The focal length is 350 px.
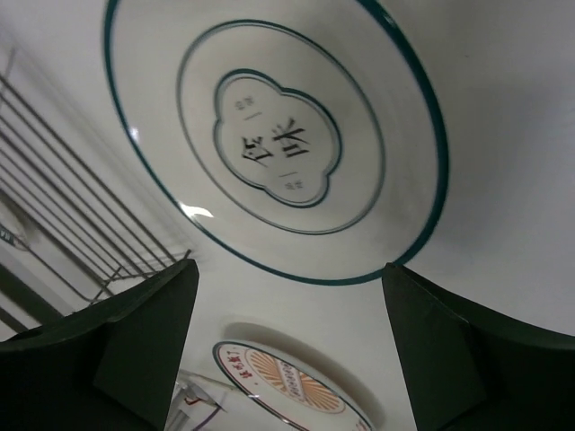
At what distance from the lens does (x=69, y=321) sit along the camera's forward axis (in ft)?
0.280

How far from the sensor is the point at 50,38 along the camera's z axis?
20.6cm

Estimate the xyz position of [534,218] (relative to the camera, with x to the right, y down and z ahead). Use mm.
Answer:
(96, 0, 140)

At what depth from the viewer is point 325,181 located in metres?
0.179

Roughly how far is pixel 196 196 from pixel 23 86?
0.153 m

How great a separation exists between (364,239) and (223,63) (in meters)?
0.113

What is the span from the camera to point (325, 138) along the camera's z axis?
0.532 feet

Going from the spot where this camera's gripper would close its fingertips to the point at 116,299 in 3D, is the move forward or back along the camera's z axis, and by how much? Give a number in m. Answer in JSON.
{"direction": "back", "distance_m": 0.049}

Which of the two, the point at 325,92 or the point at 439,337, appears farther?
the point at 325,92

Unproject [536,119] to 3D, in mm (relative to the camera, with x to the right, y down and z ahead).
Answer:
(81, -33, 117)

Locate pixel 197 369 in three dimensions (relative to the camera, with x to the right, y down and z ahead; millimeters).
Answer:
(-162, 250, 586)

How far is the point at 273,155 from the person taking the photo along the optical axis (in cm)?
18.4

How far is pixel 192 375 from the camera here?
0.637 m

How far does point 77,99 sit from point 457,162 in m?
0.237

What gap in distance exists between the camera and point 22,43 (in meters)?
0.223

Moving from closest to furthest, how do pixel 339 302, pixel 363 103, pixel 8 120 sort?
pixel 363 103 → pixel 339 302 → pixel 8 120

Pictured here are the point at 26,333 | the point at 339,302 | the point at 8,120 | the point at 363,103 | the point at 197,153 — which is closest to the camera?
the point at 26,333

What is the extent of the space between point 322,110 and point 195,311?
31.8 cm

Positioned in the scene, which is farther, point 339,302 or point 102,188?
point 102,188

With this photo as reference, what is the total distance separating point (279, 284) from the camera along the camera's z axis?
10.62 inches

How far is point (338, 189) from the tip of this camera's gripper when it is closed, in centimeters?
5.3

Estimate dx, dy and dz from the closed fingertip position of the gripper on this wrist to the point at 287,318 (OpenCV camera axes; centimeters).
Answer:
(-0.3, 6.3, 15.3)

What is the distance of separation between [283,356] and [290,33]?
29.6cm

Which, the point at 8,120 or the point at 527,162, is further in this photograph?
the point at 8,120

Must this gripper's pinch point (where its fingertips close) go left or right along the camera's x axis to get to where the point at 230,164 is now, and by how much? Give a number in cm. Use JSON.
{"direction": "left", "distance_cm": 3.4}

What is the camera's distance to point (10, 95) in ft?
0.891

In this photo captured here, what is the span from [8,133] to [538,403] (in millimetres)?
413
